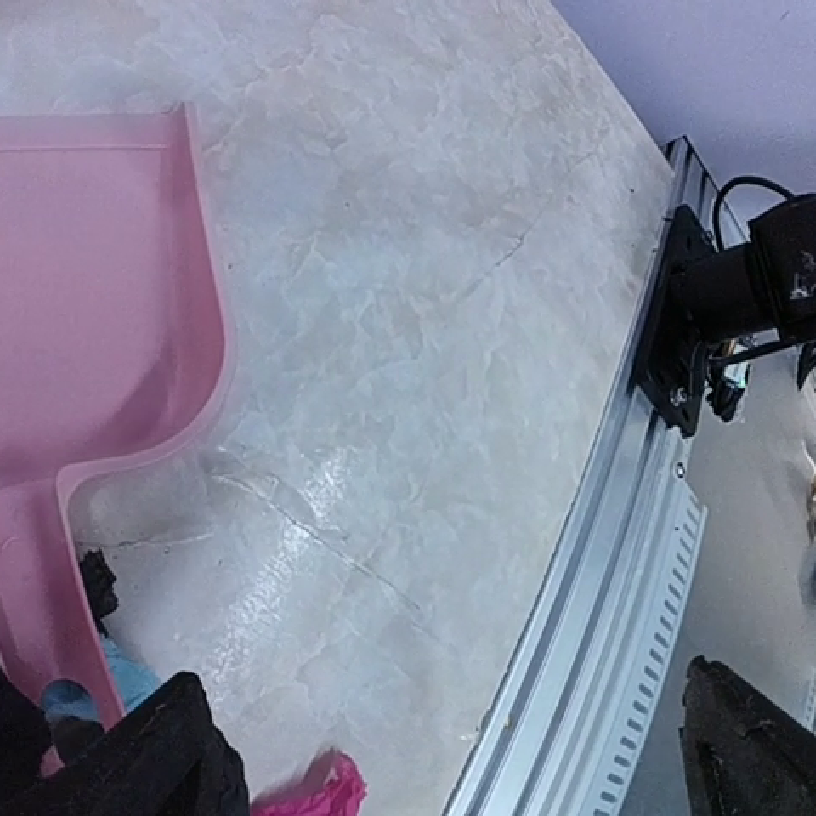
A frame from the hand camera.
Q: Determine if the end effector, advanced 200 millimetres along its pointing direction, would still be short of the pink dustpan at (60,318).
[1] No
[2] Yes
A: 1
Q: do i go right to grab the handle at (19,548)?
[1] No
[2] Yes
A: 1
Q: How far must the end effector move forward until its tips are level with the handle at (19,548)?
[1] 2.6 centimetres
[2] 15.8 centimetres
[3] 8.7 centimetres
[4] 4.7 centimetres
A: 1
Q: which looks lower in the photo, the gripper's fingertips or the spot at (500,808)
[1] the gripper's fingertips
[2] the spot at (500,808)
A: 2
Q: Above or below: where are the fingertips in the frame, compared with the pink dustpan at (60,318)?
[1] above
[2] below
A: 2
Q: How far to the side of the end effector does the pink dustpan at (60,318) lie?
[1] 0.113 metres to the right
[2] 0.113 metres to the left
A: 2
